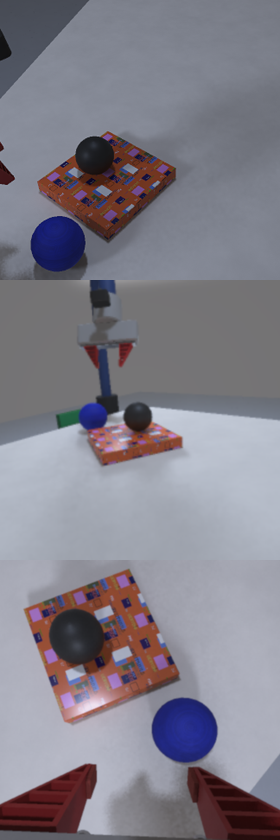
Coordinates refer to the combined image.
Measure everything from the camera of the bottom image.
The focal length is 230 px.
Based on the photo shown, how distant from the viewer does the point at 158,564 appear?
31.4cm

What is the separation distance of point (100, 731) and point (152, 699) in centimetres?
7.4

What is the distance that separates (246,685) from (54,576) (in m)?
0.29

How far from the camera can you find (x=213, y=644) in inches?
11.53

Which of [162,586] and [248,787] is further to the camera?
[162,586]

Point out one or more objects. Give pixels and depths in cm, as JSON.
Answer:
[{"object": "ball", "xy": [184, 730], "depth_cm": 20.7}, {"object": "box", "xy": [122, 655], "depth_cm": 26.8}]

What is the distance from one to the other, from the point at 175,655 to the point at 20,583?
0.763 ft

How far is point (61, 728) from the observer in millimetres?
272

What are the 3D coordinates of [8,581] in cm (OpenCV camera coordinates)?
(-18.0, -16.2, 30.9)

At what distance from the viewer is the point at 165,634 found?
0.29 meters

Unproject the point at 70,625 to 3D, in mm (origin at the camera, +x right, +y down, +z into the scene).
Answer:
(-65, -70, 213)

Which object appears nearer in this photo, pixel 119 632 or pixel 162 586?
pixel 119 632

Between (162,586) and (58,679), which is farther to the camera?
(162,586)

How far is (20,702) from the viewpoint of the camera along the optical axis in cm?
27.7

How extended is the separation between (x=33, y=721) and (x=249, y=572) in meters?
0.34

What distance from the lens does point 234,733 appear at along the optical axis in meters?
0.27

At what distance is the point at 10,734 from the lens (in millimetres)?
270

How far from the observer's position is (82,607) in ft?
0.92
